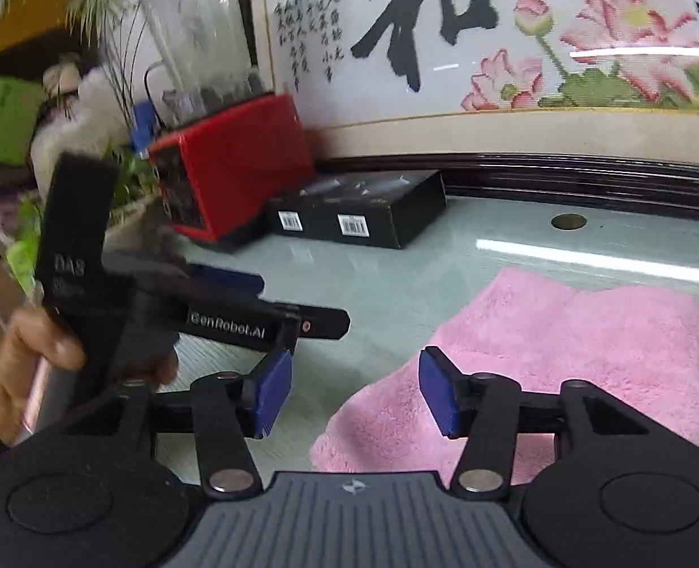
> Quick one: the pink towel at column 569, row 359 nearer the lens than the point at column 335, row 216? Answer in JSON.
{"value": true}
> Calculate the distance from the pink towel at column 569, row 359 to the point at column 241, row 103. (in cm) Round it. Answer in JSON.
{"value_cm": 48}
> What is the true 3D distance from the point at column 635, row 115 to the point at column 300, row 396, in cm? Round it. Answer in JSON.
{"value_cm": 37}
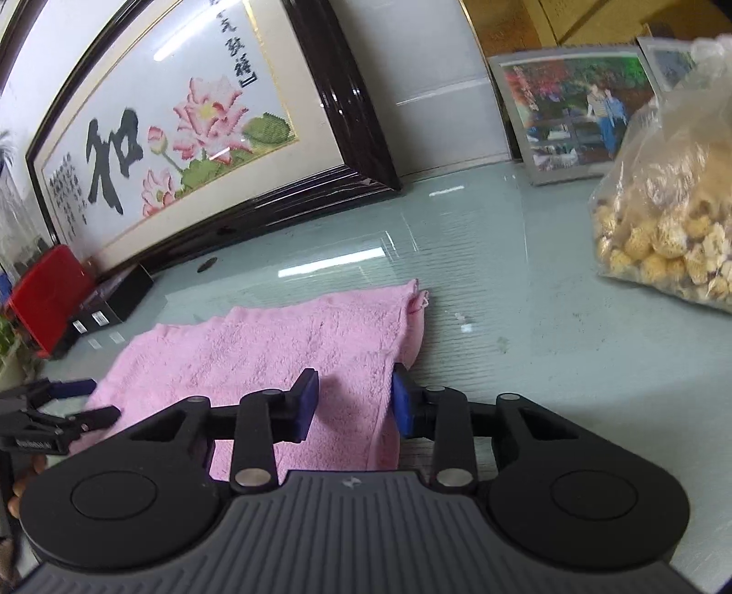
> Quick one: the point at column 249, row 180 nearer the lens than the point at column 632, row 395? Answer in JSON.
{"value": false}
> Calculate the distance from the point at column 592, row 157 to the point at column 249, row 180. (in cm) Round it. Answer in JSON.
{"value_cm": 39}
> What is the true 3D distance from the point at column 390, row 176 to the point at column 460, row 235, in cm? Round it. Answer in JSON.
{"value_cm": 13}
